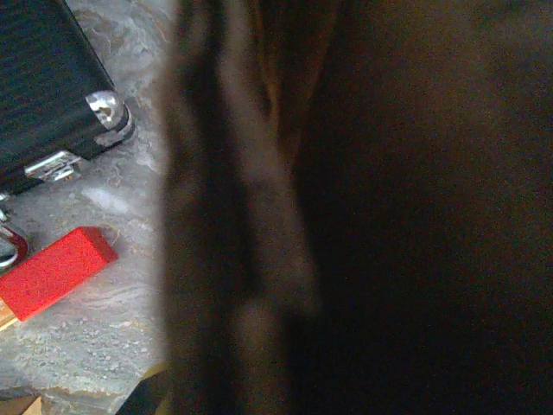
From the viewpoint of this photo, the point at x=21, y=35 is 0.177m away.
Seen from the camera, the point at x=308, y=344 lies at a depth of 0.073m.
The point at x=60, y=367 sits 0.233m from the camera.
